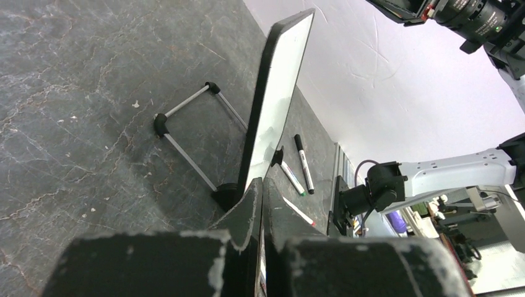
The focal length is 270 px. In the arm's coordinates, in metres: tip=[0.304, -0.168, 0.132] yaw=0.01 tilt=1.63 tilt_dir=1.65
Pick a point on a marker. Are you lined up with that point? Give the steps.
Marker: at (298, 136)
Going straight down, the gripper lands at: (142, 249)
Error right in the image ≈ 0.258 m
Error up in the image ≈ 0.343 m
Image right, in the arm's axes = (cos(yaw), sin(yaw)) = (cos(0.01), sin(0.01)) = (1.000, 0.010)
Image up, in the arm's axes = (-sin(yaw), cos(yaw)) = (-0.010, 1.000)
Move = error right × image right + error up × image up = 0.258 × (1.000, 0.010) + 0.343 × (-0.010, 1.000) = (0.255, 0.346) m
Goal = tip + move = (0.304, -0.168) + (0.255, 0.346) = (0.559, 0.178) m
Length of the move = √(0.255² + 0.346²) = 0.430 m
Lined up (within 0.02 m)? 0.430 ≥ 0.02, so no
